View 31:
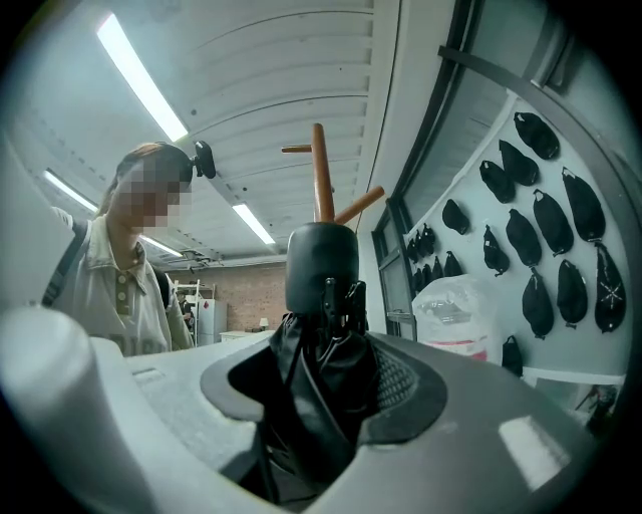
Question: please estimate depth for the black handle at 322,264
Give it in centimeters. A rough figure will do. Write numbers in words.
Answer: nine centimetres

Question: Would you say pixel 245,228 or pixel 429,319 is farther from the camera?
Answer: pixel 245,228

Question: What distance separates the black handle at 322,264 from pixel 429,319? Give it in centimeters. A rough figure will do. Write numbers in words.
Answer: forty-six centimetres

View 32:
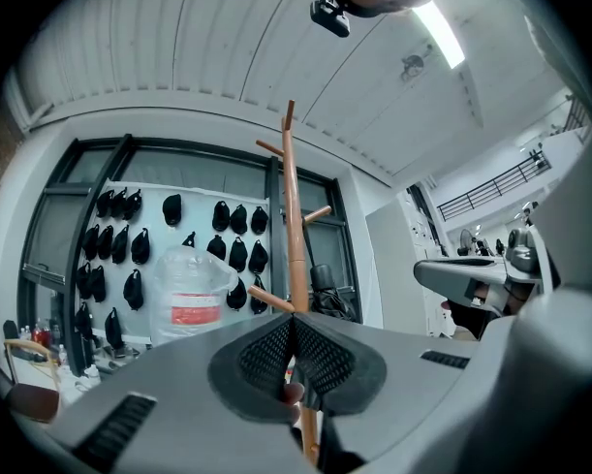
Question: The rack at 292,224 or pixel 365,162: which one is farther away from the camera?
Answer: pixel 365,162

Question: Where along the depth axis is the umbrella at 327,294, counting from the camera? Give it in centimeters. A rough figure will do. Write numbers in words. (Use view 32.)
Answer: twenty-four centimetres

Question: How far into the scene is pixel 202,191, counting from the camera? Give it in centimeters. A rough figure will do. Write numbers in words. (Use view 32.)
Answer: one hundred eleven centimetres

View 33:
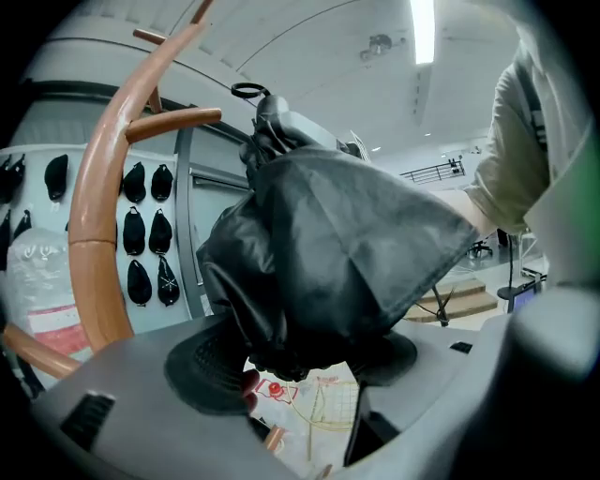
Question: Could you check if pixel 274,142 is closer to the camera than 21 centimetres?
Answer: yes

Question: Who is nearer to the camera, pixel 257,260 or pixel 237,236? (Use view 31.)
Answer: pixel 237,236

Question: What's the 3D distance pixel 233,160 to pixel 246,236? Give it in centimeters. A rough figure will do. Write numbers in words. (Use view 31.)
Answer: one hundred eighty-seven centimetres

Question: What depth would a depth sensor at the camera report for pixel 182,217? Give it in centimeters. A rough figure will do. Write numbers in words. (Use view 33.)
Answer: seventy-two centimetres

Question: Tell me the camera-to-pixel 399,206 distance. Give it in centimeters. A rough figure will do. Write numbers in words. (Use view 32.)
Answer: one hundred thirteen centimetres

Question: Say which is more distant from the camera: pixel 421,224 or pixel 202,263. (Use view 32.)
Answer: pixel 421,224

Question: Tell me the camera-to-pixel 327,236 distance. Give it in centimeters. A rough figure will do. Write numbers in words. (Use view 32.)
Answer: one hundred fifty-nine centimetres

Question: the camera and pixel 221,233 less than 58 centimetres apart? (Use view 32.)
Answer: no

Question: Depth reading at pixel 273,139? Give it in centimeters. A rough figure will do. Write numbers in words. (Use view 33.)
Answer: ten centimetres

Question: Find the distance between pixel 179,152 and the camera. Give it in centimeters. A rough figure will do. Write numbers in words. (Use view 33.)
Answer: seventy-two centimetres

